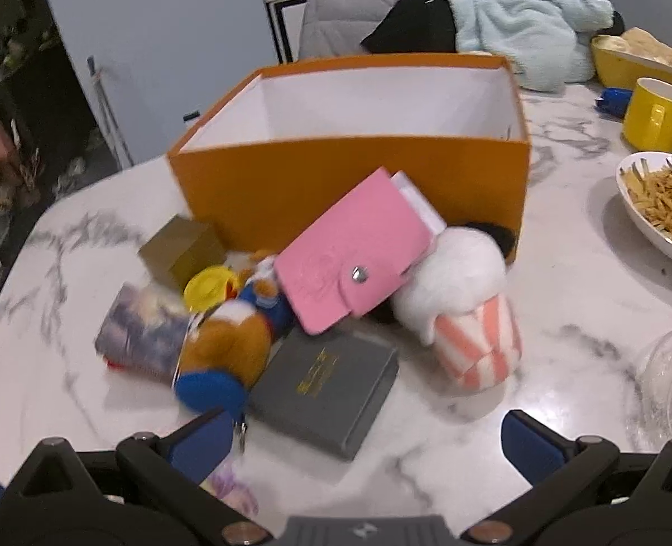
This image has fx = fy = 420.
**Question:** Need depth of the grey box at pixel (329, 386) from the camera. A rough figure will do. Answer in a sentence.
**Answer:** That's 25 cm.

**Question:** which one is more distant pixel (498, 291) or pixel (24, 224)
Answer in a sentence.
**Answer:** That would be pixel (24, 224).

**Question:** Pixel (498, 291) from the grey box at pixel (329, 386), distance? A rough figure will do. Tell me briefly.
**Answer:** Close to 12 cm.

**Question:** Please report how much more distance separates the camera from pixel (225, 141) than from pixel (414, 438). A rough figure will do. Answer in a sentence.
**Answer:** I'd say 17 cm.

